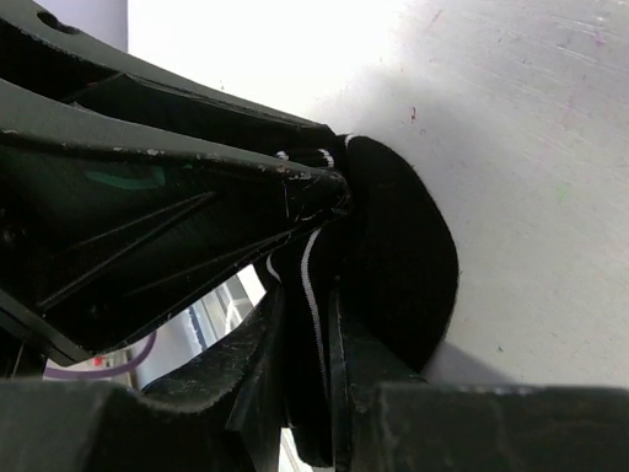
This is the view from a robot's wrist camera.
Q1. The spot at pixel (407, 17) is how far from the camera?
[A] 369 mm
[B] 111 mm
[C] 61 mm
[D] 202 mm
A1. [B]

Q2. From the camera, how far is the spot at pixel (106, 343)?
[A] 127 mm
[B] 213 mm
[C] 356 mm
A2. [A]

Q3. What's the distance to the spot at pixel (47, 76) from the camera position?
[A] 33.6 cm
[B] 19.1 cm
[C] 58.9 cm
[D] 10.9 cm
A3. [D]

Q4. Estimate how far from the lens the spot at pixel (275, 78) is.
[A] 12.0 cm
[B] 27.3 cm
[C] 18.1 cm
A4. [C]

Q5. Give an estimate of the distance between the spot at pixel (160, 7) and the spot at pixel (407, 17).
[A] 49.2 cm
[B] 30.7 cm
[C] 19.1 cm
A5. [B]

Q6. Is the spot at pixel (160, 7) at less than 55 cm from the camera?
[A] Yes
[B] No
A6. [A]

